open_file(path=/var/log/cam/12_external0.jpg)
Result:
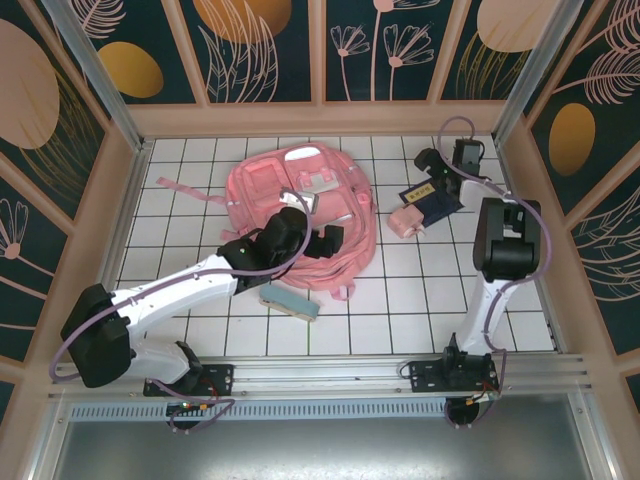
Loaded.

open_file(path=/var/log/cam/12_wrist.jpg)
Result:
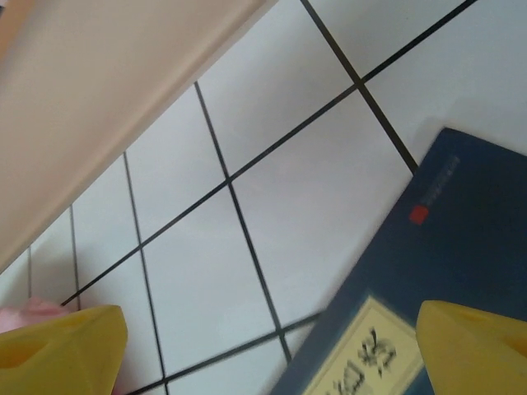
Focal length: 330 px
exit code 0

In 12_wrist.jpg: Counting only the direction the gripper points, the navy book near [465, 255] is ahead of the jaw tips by 3.5 centimeters.
